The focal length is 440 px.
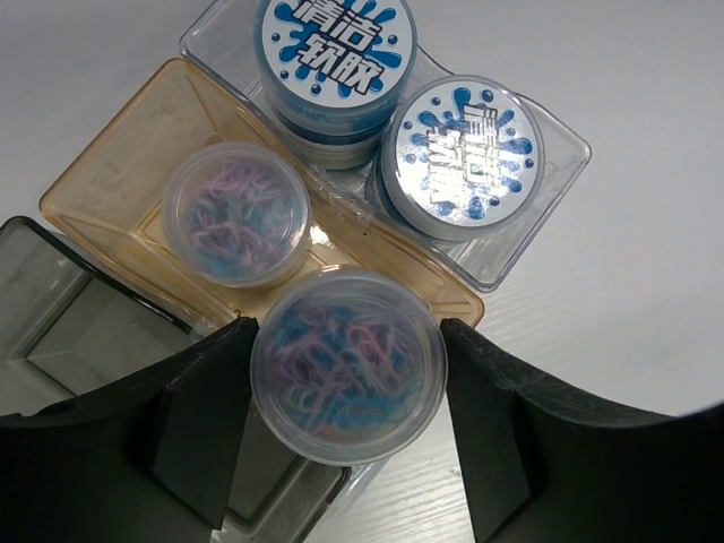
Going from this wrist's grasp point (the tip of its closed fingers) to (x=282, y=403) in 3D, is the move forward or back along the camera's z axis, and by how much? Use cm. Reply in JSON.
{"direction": "back", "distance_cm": 2.0}

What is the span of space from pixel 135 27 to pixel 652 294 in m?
0.32

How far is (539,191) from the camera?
17.9 cm

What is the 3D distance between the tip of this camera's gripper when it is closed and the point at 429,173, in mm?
67

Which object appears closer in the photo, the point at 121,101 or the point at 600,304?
the point at 121,101

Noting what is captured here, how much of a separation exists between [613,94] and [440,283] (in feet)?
0.59

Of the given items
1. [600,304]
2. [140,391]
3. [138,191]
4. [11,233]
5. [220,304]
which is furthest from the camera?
[600,304]

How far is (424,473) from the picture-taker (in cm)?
23.3

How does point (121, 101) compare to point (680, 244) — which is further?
point (680, 244)

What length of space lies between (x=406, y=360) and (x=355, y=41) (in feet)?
0.40

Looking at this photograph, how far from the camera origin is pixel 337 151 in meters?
0.20

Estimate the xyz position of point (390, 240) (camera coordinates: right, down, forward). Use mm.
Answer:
(11, -16, 185)

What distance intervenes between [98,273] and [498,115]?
16.6 cm

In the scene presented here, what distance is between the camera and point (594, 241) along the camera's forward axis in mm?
252

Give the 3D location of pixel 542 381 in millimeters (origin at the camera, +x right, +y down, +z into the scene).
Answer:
(36, 21, 89)

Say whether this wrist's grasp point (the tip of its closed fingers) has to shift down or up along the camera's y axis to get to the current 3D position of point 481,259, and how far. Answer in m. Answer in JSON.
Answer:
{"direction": "up", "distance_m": 0.024}

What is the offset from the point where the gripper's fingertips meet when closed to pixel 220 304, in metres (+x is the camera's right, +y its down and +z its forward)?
(-0.068, -0.003, 0.076)

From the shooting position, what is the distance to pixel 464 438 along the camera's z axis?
0.391 ft

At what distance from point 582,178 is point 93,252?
24.9 centimetres

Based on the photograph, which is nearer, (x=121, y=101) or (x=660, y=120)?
(x=121, y=101)

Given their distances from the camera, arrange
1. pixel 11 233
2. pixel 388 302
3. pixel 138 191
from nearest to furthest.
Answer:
1. pixel 388 302
2. pixel 11 233
3. pixel 138 191

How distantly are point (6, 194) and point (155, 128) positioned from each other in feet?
0.35

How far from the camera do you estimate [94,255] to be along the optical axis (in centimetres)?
16.6

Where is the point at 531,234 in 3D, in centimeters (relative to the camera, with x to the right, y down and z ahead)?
(6.8, -1.8, 18.0)

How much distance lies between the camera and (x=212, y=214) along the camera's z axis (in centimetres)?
18.1

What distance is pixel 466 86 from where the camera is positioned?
17.3 cm

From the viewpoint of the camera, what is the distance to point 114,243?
193 millimetres
